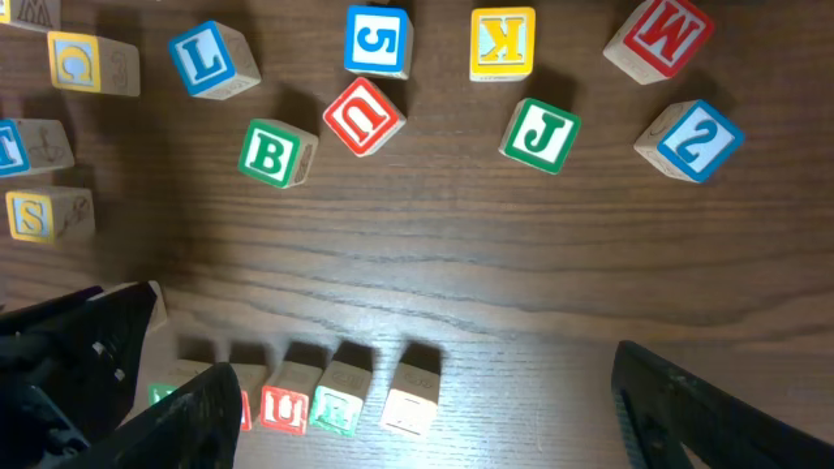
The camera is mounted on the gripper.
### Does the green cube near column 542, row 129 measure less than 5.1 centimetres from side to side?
Yes.

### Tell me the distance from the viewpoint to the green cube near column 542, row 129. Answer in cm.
20.9

